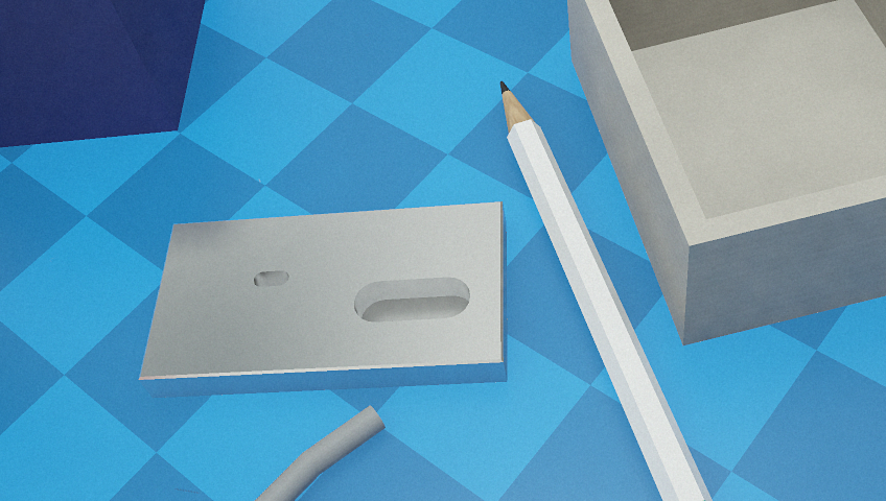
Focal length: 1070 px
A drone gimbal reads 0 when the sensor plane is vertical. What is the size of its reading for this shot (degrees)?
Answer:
53°
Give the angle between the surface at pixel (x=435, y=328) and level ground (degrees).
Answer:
0°
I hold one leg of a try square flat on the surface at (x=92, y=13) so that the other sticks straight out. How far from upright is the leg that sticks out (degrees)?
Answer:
90°
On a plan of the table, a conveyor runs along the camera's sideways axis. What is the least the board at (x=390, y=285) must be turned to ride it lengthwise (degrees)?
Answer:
2°
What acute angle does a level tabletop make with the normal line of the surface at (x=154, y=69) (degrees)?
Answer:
0°
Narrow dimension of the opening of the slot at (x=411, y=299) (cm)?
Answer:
1 centimetre
